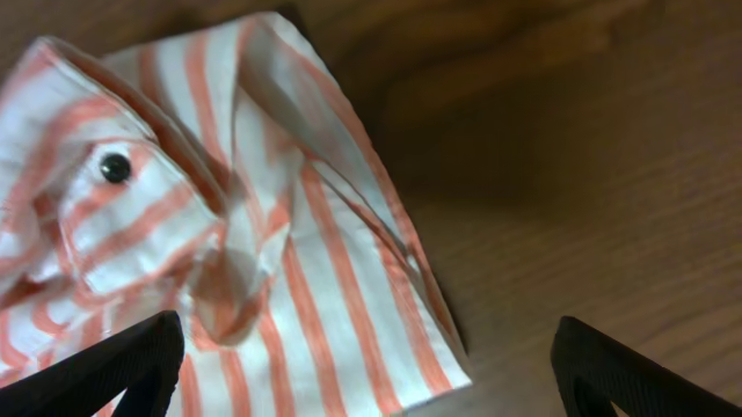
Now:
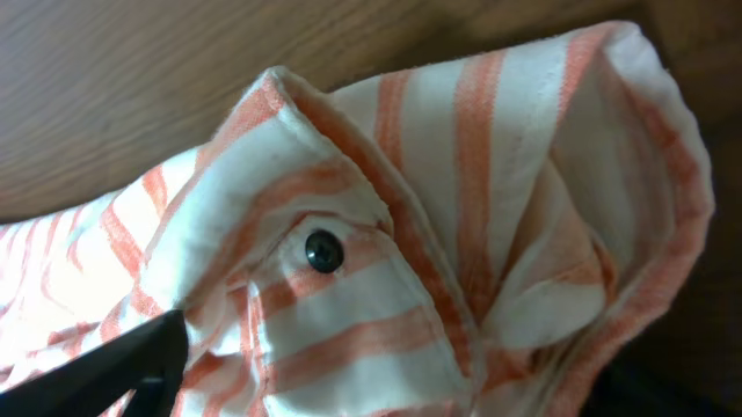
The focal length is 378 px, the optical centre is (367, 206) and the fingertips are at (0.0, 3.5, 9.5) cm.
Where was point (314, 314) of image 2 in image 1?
[114, 213]
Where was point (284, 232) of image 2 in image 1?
[80, 155]
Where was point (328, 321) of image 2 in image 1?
[125, 215]
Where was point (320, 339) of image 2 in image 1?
[121, 228]
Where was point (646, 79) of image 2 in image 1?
[297, 44]
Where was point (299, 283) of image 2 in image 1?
[100, 193]
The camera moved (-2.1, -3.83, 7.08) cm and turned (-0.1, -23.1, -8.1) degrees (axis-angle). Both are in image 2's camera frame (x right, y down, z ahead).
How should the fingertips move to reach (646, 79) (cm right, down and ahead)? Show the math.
In image 1: (297, 44)
Lens distortion: small
With the camera's turn undone = (297, 44) rotated by (0.1, 23.1, 8.1) degrees = (476, 43)
Shift in x = 476 - 646 = -170 px
Pixels from centre = 476 - 367 = 109 px
Depth = (focal length * move right - pixels from centre * move ahead) / shift = (378 * (-2.1) - 109 * 7.08) / (-170) = (-793.8 - 771.72) / (-170) = -1565.52 / (-170) = 9.2 cm
Right of the camera = (x - centre x) * depth / focal length = (646 - 367) * 9.2 / 378 = 6.8 cm
Down from the camera = (y - centre y) * depth / focal length = (79 - 206) * 9.2 / 378 = -3.1 cm
From the fingertips = (right, down, depth) - fingertips = (6.8, -3.1, 9.2) - (0.0, 3.5, 9.5) = (6.8, -6.6, -0.3) cm
Would closing now pinch that exact spot? no
